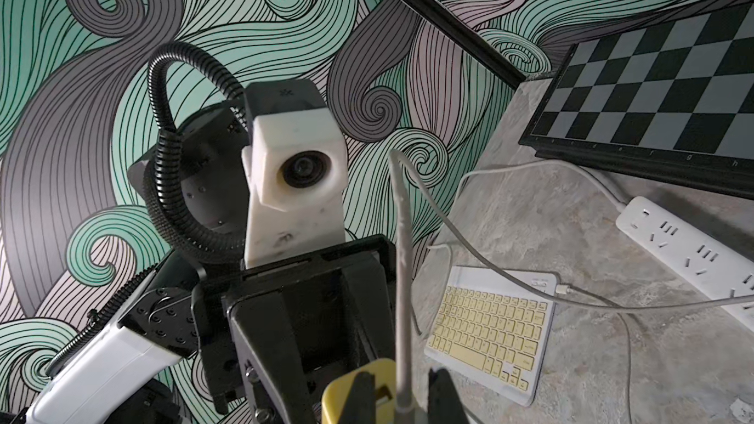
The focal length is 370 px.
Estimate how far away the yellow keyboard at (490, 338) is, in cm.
48.8
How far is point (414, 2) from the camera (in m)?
0.746
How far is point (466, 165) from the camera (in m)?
0.852
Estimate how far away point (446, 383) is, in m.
0.088
